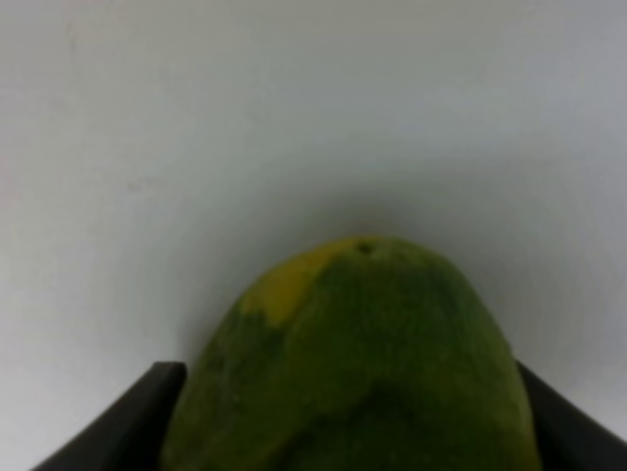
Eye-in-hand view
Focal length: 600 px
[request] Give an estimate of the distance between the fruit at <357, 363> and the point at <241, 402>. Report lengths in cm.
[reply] 1.7 centimeters
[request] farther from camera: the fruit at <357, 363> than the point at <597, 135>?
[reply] no
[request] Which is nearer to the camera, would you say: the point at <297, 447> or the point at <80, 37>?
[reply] the point at <297, 447>
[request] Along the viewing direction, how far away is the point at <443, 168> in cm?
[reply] 13.0 centimeters
